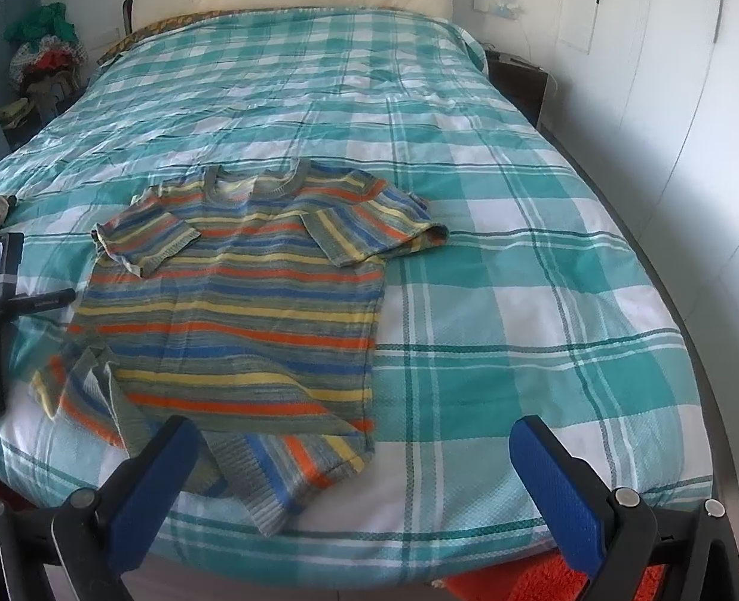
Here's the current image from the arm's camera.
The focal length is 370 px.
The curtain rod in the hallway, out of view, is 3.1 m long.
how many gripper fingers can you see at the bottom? There are two gripper fingers.
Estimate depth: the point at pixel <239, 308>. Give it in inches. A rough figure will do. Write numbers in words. Fourteen inches.
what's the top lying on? It's on a bed with a green and white checked cover.
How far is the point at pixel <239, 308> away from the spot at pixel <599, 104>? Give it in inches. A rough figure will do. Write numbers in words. Sixty-nine inches.
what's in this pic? A striped short-sleeved top lies partly crumpled on a bed with a checked cover, with two gripper fingers in the foreground.
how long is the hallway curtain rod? 3.1 m
